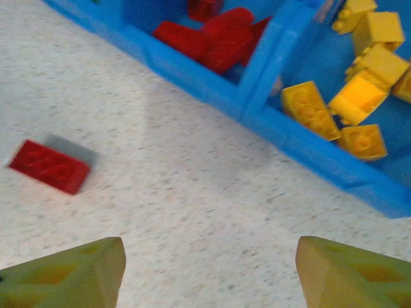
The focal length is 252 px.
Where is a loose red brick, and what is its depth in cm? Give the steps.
Position in the image: (49, 167)
Opposite edges: (17, 152), (85, 181)
Size in the image = √((85 − 17)² + (181 − 152)²) = 74 px
Physical size ≈ 6.8 cm
Distance from the camera = focal length × physical size / size in the image = 252 × 6.8 / 74 = 23.2 cm
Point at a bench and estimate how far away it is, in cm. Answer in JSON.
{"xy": [193, 193], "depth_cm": 24.3}
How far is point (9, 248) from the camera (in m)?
0.23
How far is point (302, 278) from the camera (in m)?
0.09
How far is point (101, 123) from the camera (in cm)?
26.8
